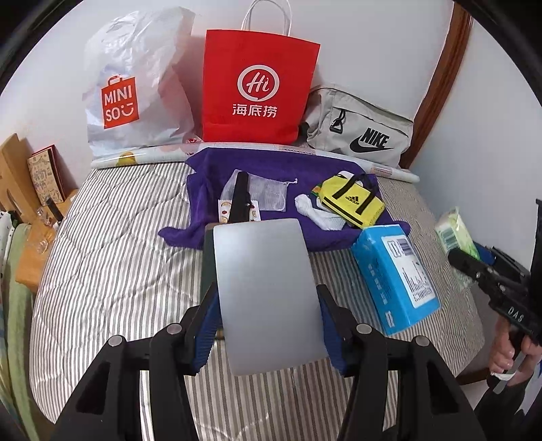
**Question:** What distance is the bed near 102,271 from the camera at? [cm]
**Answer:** about 22.4 centimeters

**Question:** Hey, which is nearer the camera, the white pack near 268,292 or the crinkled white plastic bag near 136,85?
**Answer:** the white pack

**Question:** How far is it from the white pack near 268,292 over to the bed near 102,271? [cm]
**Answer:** about 26.8 centimeters

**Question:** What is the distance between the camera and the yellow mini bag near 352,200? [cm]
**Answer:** about 32.2 centimeters

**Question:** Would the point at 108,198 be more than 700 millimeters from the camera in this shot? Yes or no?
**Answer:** no

